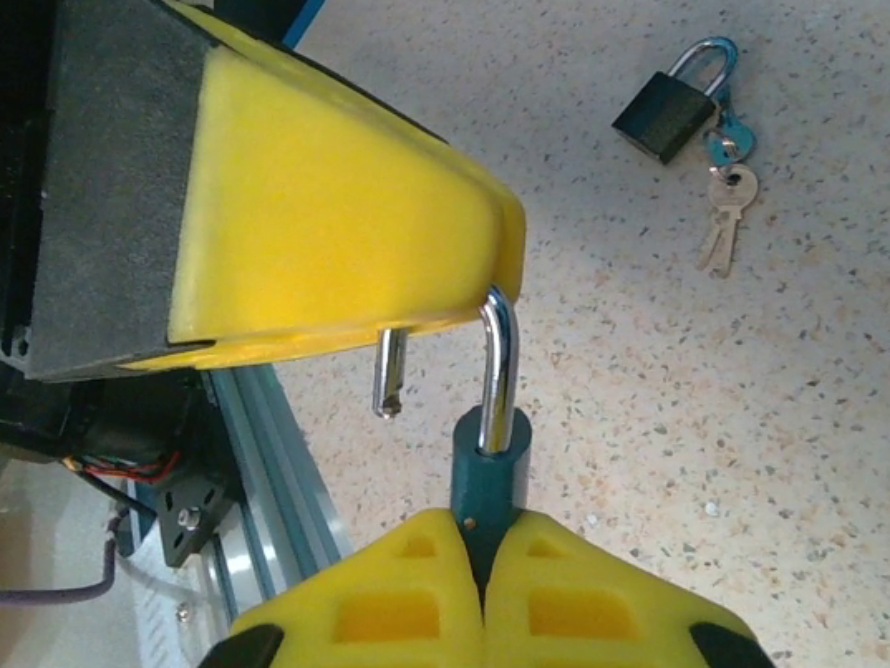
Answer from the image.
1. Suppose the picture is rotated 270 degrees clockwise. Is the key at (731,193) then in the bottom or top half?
top
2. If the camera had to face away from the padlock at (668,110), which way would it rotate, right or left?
left
